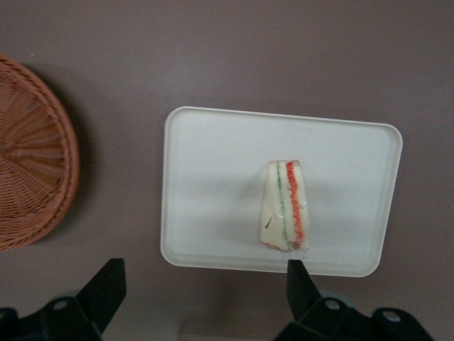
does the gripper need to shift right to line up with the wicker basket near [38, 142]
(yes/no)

No

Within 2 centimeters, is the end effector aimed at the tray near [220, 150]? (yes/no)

No

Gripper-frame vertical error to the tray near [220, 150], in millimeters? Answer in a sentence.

In the gripper's frame, the vertical correction needed to align with the tray near [220, 150] is 42 millimeters up.

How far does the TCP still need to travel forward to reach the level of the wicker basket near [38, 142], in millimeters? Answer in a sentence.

Counting only the direction the gripper points, the wicker basket near [38, 142] is ahead of the jaw tips by 274 millimeters.

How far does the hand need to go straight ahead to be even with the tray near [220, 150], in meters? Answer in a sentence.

In the gripper's forward direction, the gap from the tips to the tray near [220, 150] measures 0.291 meters.

